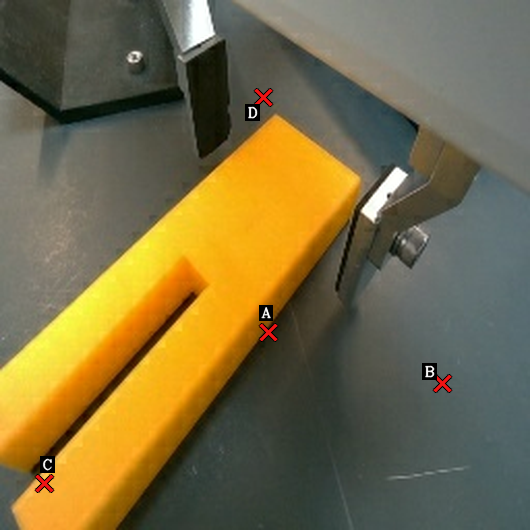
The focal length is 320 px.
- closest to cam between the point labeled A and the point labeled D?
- In the depth comparison of the point labeled A and the point labeled D, the closer one is the point labeled A.
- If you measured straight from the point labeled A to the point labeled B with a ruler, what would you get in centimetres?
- The distance from the point labeled A to the point labeled B is 7.0 centimetres.
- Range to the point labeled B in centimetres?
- Relative to the camera, the point labeled B sits at a depth of 12.5 centimetres.
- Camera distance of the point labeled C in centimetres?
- The distance between the lens and the point labeled C is 9.1 centimetres.
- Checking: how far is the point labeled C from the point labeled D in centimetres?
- The Euclidean distance from the point labeled C to the point labeled D measures 17.9 centimetres.
